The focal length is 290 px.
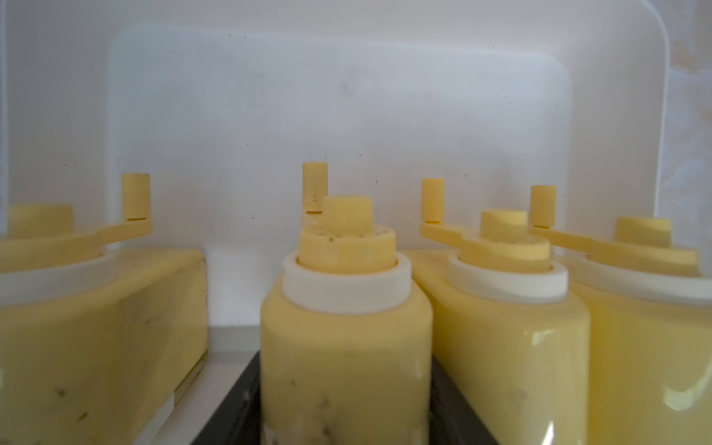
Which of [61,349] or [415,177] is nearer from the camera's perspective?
[61,349]

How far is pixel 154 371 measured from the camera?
105 millimetres

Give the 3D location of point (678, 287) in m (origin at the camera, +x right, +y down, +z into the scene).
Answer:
(0.096, 0.018, 0.089)

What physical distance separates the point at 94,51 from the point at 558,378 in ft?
0.722

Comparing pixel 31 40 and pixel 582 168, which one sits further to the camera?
pixel 582 168

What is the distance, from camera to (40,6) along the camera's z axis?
0.104 m

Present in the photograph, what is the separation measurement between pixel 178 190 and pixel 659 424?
20.0 centimetres

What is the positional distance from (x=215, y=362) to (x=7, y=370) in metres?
0.094

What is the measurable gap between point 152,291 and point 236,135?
0.079 metres

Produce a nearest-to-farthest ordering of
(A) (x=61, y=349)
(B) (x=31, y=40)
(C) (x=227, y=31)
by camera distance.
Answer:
(A) (x=61, y=349) → (B) (x=31, y=40) → (C) (x=227, y=31)

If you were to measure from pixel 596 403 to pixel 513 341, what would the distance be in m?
0.045

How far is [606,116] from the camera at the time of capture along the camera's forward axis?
0.479 feet

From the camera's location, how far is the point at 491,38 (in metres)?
0.146

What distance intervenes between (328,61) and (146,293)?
0.128 meters

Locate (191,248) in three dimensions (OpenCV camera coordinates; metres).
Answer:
(-0.086, 0.012, 0.148)

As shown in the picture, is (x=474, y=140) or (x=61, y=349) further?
(x=474, y=140)

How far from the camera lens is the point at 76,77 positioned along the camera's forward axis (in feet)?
0.402

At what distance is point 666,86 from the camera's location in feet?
0.406

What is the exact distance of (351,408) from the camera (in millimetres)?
60

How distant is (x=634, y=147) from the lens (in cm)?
13.4

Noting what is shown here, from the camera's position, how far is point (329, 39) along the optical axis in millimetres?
145

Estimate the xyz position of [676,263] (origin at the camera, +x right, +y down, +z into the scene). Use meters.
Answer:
(0.099, 0.011, 0.092)

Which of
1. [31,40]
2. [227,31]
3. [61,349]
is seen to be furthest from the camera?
[227,31]
